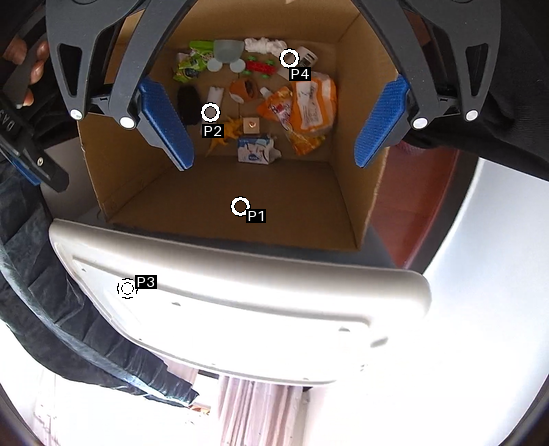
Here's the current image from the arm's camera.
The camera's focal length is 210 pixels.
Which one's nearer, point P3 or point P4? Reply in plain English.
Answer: In the depth comparison of point P3 and point P4, the closer one is point P3.
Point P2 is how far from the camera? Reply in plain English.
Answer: From where the picture was taken, point P2 is about 413 mm away.
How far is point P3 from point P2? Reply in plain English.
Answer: Point P2 lies at a distance from point P3 of about 390 mm.
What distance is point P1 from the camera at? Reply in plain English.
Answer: Point P1 sits 288 mm from the camera.
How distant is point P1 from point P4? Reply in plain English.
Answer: As the crow flies, point P4 to point P1 is 308 mm.
